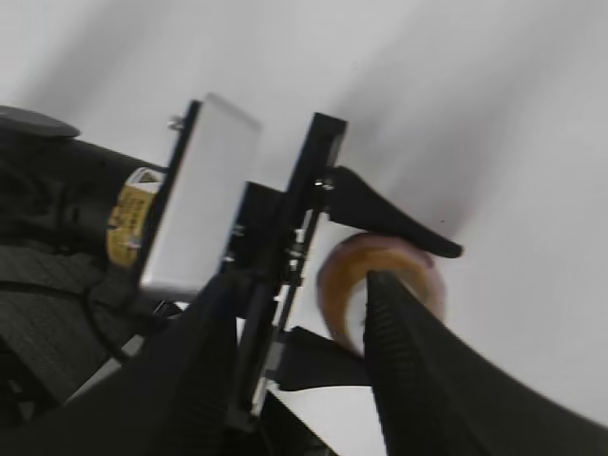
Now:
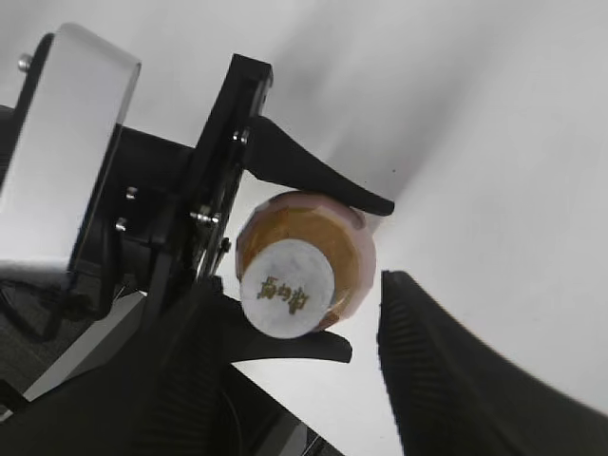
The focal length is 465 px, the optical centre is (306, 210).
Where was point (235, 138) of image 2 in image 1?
[318, 184]
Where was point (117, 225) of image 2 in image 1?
[227, 257]
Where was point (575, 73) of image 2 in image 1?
out of view
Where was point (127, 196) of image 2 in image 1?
[236, 233]
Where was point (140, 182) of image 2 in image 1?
[244, 219]
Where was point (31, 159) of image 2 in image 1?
[187, 202]
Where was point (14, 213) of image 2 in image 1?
[170, 245]
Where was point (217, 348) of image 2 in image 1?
on the gripper
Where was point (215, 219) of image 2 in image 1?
[304, 256]
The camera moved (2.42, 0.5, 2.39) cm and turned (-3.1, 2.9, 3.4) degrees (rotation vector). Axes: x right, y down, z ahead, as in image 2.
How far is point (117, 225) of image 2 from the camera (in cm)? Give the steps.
Match in image 1: (227, 257)
Lens distortion: small
With the camera's turn undone = (227, 257) rotated by (3.1, -2.9, -3.4) degrees = (205, 237)
Parallax in x = 205 - 117 = 88 px
Pixels from centre = 205 - 306 = -101 px
Depth = (focal length * move right - pixels from centre * move ahead) / parallax = (465 * 2.42 - (-101) * 2.39) / 88 = (1125.3 - (-241.39)) / 88 = 1366.69 / 88 = 15.5 cm
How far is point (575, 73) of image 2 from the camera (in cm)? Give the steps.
Match in image 1: out of view, so can't triangulate
Depth ≈ 32.3 cm
